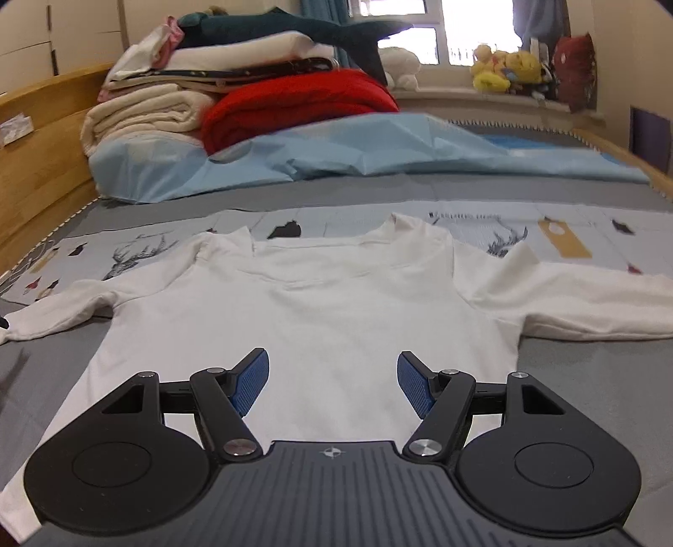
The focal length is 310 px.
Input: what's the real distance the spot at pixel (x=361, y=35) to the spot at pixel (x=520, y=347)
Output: 953 mm
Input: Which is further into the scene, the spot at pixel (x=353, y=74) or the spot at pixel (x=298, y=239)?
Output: The spot at pixel (x=353, y=74)
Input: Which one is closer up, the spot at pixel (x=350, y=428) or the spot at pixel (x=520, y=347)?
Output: The spot at pixel (x=350, y=428)
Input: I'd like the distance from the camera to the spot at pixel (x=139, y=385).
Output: 77 mm
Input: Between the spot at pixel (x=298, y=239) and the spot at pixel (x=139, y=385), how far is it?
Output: 425 mm
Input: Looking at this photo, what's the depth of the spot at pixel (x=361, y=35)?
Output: 743 mm
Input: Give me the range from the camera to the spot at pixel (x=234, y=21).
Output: 776 mm
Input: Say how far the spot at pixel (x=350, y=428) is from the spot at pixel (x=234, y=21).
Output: 1215 mm
